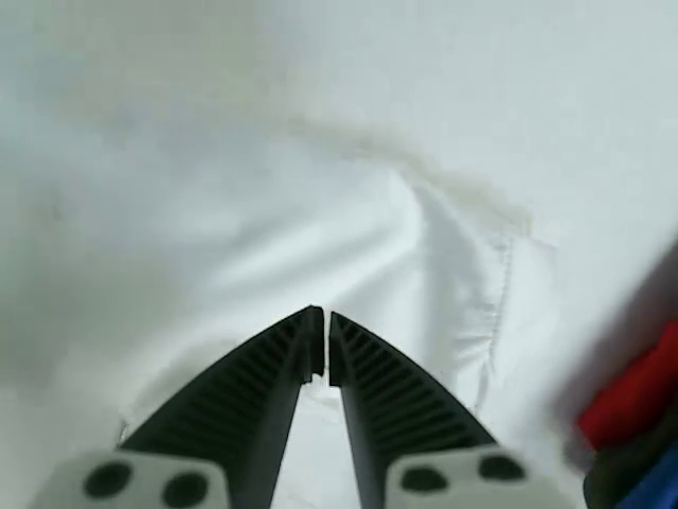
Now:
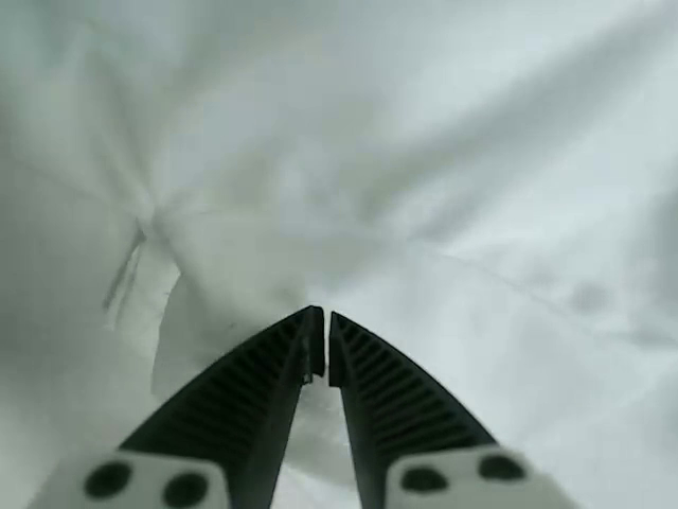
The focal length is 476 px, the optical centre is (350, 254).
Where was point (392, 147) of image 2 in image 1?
hidden
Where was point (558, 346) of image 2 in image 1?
hidden
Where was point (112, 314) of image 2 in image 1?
hidden
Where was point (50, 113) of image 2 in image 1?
[61, 367]
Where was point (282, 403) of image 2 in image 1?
on the gripper
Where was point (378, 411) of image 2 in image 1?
on the gripper
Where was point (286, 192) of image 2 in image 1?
hidden
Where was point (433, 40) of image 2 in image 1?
[272, 297]
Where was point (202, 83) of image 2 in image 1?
[146, 338]
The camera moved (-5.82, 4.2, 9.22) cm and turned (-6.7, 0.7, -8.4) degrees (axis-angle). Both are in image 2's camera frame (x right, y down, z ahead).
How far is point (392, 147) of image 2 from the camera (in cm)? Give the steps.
Match in image 1: hidden, so can't triangulate
Estimated depth: about 12.8 cm
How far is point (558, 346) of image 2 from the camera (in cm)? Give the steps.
Match in image 1: hidden, so can't triangulate
Estimated depth: about 14.9 cm
